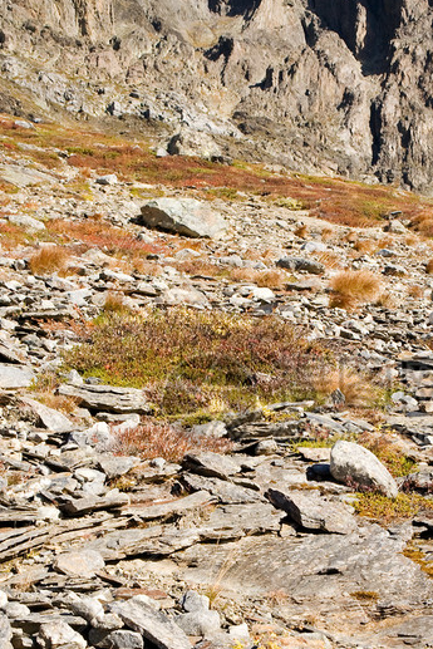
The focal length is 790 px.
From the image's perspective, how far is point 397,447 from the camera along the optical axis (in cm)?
1135

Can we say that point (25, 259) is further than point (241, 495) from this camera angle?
Yes

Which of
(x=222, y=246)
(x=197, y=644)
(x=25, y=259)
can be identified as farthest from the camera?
(x=222, y=246)

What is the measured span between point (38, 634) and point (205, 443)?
16.2 feet

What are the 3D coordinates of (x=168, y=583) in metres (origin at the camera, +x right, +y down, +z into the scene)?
(-0.46, 2.55, 7.64)

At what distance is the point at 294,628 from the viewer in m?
7.03

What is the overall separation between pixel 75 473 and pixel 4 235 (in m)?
16.7

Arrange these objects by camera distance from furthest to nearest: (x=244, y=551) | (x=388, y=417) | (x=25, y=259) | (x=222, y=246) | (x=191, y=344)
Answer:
(x=222, y=246) → (x=25, y=259) → (x=191, y=344) → (x=388, y=417) → (x=244, y=551)

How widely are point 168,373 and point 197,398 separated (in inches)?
53.4

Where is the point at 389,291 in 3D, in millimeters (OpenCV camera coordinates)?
(5042, -902, 22567)

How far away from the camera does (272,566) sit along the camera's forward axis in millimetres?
8142

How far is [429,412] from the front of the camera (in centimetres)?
1299

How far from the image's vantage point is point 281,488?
9.60 meters

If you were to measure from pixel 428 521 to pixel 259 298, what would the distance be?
11.5m

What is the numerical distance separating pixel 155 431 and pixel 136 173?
36667 mm

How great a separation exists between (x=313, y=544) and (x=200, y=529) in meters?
1.27

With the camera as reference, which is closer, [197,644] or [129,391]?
[197,644]

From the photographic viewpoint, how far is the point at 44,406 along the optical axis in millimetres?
12020

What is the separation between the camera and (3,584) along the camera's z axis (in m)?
7.33

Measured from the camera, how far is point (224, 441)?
11239 millimetres

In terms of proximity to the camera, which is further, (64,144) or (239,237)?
(64,144)

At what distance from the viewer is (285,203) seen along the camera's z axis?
4229 cm

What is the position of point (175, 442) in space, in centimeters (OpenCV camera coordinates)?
(-55, 167, 1098)
